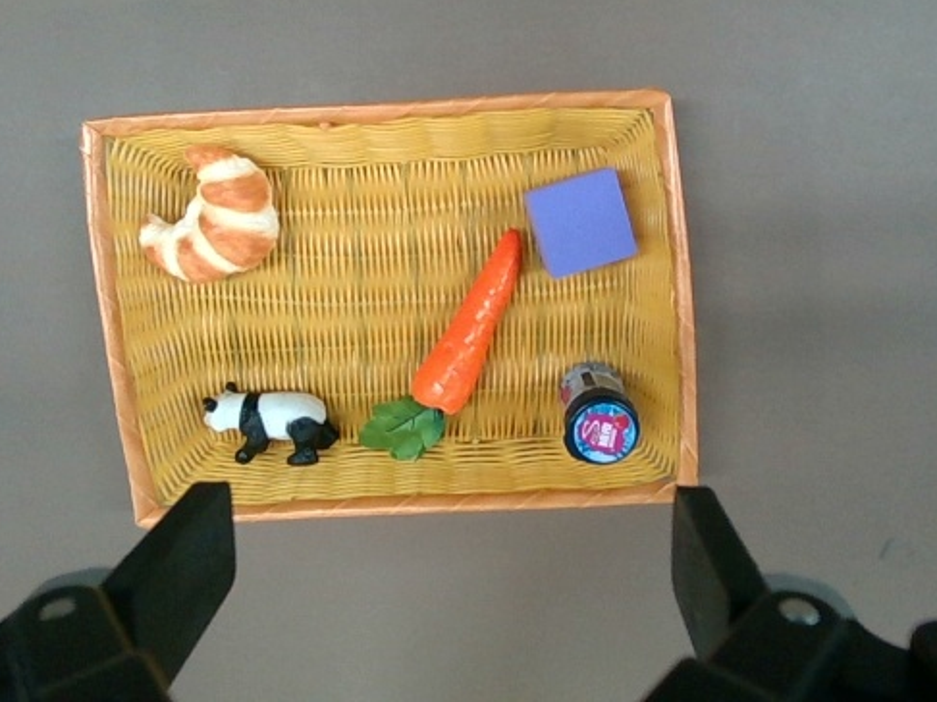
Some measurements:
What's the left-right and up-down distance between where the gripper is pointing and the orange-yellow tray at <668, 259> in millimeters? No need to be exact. right by 124mm and up by 24mm
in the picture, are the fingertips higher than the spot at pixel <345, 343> no
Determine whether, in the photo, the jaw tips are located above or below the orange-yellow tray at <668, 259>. below
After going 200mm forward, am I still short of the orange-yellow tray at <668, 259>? yes
